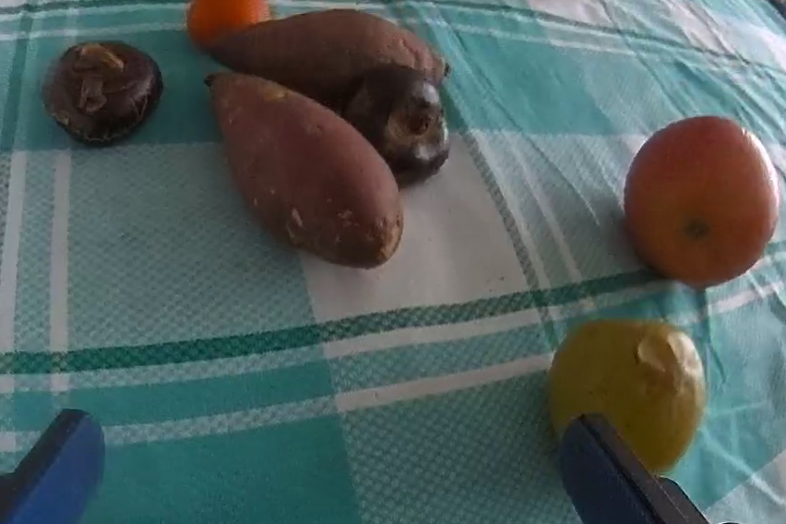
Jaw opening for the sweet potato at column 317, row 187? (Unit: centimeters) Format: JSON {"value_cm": 4.0}
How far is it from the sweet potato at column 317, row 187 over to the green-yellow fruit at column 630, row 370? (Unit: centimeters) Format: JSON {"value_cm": 9.9}
